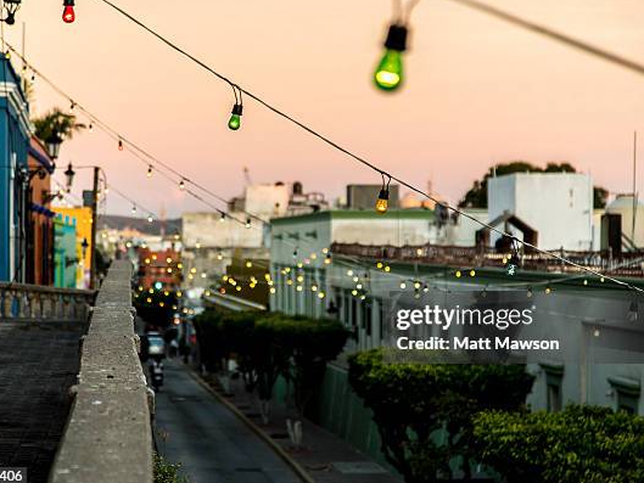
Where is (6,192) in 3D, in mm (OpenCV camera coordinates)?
(-8916, -1377, 31622)

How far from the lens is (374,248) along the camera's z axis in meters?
50.8

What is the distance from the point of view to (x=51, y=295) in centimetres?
2524

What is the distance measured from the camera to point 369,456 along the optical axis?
42.3 meters

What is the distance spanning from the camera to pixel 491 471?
105ft

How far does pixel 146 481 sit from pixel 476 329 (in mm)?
27901

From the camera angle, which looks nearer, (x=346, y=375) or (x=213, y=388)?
(x=346, y=375)

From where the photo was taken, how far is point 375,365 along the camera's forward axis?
30877mm

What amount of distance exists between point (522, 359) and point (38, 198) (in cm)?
2247

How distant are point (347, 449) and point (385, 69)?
125 feet

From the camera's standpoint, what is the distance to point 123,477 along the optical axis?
18.1 feet

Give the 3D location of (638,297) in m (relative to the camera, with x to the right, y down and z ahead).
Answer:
(6.95, 1.23, 24.63)

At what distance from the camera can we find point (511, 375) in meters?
29.6

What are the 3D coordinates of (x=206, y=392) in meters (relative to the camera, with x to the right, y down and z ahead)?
(-6.83, 8.92, 66.13)

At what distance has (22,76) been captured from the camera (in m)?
40.0

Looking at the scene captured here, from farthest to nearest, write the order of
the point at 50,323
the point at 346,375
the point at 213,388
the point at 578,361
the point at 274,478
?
the point at 213,388 > the point at 346,375 > the point at 274,478 > the point at 578,361 > the point at 50,323

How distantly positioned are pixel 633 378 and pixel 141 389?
1979 centimetres

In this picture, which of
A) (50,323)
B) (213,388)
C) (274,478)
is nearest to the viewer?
(50,323)

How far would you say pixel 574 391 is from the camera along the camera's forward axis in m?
28.3

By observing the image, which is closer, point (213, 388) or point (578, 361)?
point (578, 361)

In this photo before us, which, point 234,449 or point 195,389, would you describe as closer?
point 234,449

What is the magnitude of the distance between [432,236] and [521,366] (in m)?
28.1

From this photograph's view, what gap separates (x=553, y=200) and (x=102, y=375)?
49.3 metres
